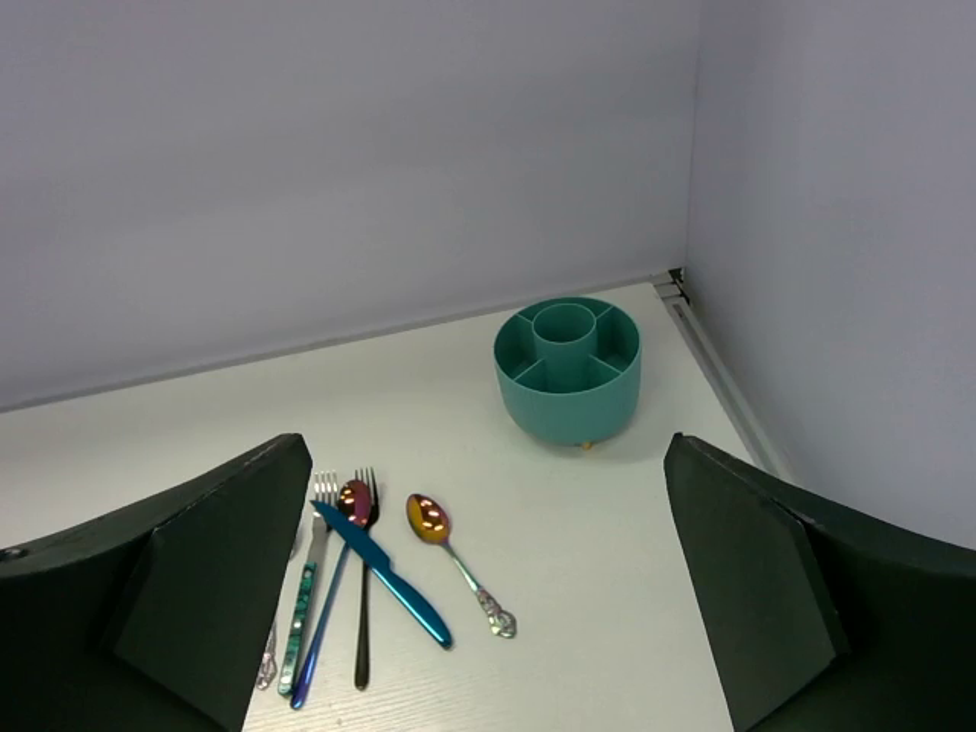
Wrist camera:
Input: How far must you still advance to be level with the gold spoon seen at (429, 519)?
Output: 18.0 cm from the fingertips.
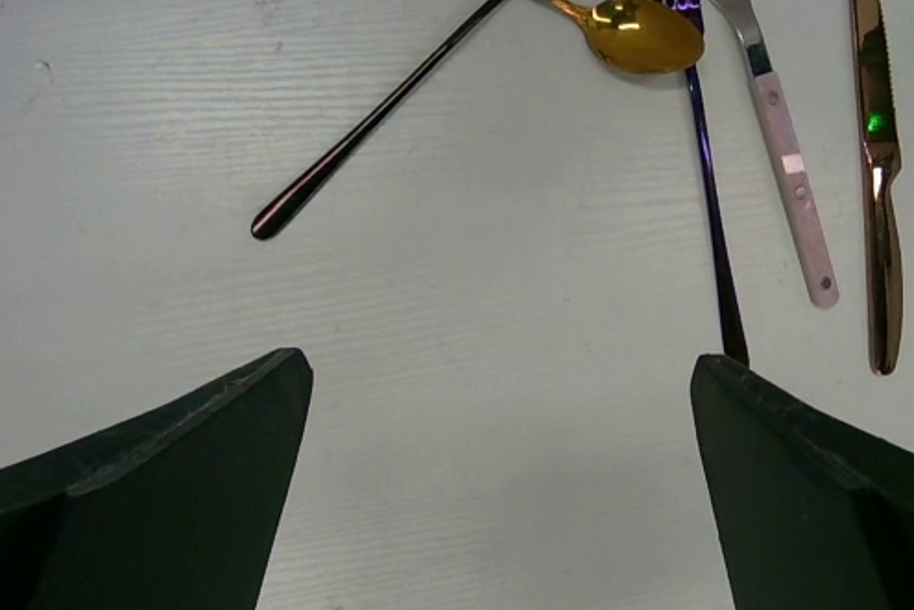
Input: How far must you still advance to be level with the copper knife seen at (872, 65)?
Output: 22.3 cm from the fingertips.
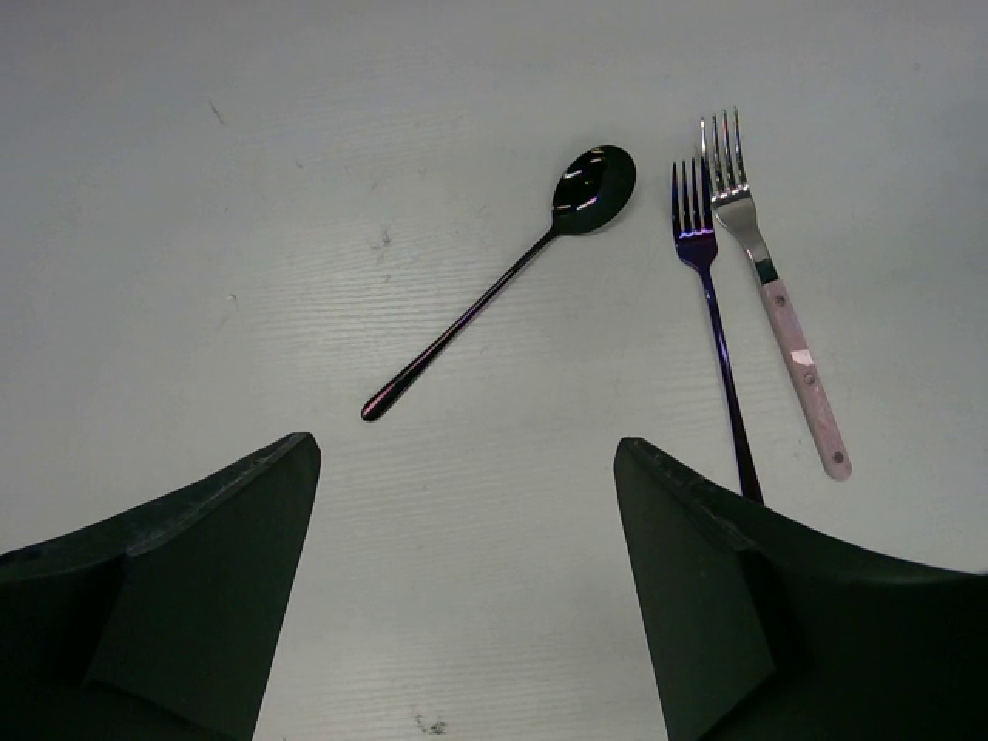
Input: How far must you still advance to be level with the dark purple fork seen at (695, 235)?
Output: 20.1 cm from the fingertips.
